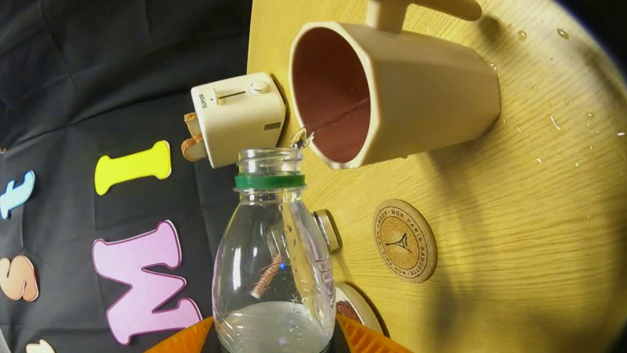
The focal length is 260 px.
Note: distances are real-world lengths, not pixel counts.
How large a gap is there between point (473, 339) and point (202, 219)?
2.151ft

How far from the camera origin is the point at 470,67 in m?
0.124

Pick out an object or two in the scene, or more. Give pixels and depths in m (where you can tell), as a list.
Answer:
- bottle (271,290): 0.096 m
- coaster (404,241): 0.256 m
- toaster (239,118): 0.412 m
- tabletop (522,250)

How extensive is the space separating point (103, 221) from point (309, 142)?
77.9 centimetres

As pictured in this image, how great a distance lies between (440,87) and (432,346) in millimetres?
302

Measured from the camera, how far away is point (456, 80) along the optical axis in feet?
0.383

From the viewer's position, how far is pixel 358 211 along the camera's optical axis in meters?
0.342

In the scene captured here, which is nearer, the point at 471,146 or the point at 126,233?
the point at 471,146

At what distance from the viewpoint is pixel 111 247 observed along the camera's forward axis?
55.6cm

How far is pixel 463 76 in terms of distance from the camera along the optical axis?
0.119 metres

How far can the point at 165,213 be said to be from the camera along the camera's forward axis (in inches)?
24.99

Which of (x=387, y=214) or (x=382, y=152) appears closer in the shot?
(x=382, y=152)

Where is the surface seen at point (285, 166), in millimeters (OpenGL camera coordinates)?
(-12, 5, -112)

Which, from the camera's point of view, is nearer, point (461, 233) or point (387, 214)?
point (461, 233)

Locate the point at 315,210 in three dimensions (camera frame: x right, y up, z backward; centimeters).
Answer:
(0.4, -6.9, -46.4)

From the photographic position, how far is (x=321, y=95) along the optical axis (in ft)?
0.546

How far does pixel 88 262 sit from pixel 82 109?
765 millimetres

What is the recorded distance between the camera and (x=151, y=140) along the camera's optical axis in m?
0.772
